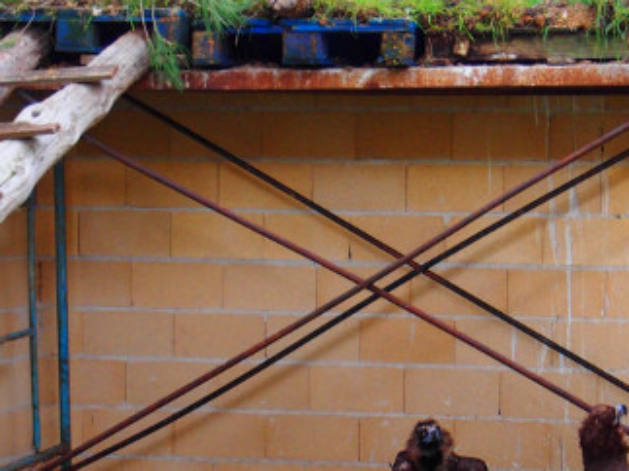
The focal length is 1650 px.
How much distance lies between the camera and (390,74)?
7.42 metres

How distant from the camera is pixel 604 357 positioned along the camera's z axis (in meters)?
8.12

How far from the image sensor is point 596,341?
8.14 meters

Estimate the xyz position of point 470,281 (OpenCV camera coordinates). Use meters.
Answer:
(0.78, 0.23, 8.27)

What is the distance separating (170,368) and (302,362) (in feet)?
2.30

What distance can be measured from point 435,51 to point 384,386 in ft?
6.10

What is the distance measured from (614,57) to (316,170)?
1.83 metres

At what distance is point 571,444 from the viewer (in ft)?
26.8

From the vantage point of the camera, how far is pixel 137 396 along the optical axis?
8.69 metres

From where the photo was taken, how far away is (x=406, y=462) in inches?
300

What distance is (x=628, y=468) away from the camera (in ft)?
23.6

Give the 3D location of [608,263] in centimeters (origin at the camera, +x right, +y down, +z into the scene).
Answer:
(146, 14, 812)

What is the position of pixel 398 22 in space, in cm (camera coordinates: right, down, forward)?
(37, -94, 734)

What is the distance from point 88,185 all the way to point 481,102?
2102 millimetres

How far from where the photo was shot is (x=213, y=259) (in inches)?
338

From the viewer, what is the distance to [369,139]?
843cm

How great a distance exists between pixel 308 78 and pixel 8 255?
207 centimetres

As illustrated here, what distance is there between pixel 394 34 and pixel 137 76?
118 cm
